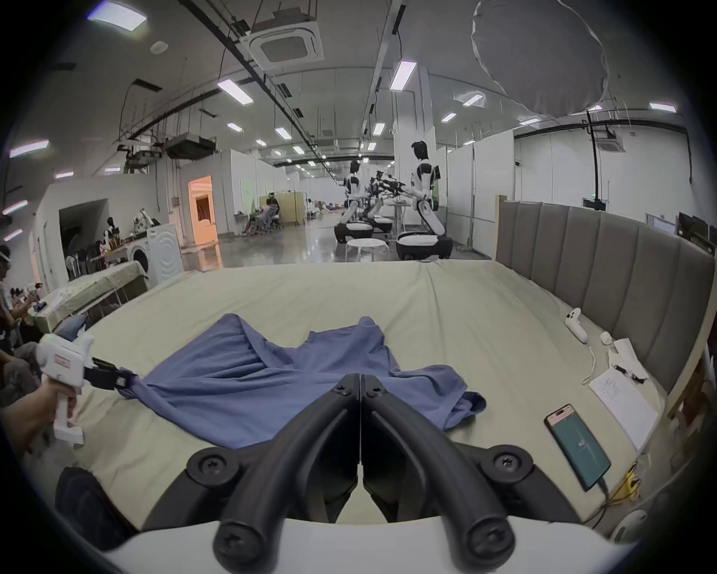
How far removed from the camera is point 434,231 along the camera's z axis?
2.565 m

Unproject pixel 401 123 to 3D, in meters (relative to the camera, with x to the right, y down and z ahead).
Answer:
(1.237, -4.687, 4.852)

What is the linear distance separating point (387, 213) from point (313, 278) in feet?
16.109

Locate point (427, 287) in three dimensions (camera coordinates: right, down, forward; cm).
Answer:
(25.1, -0.1, 74.4)

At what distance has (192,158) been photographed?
4.817 m

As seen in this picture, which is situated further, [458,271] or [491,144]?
[491,144]

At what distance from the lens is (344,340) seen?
428mm

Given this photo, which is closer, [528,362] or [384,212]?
[528,362]

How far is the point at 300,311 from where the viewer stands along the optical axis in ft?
1.973

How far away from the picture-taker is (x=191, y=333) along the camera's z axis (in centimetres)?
46.9

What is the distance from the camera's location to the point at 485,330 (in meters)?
0.468

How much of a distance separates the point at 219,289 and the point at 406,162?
6091 millimetres

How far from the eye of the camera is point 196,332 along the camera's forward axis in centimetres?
47.4

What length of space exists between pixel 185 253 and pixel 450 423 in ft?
22.355

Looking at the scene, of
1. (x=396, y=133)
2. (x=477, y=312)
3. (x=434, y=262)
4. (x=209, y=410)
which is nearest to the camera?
(x=209, y=410)

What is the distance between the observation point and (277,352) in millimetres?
388

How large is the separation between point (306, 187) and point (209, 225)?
12.530 ft

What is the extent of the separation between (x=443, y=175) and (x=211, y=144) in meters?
7.299

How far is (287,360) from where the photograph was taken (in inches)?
14.96

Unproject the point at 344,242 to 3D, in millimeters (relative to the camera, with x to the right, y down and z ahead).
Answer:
(-273, -860, 3989)

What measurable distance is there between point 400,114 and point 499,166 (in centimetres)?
435.4

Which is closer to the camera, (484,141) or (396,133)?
(484,141)

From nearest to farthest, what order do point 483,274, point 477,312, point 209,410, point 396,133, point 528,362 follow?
point 209,410
point 528,362
point 477,312
point 483,274
point 396,133
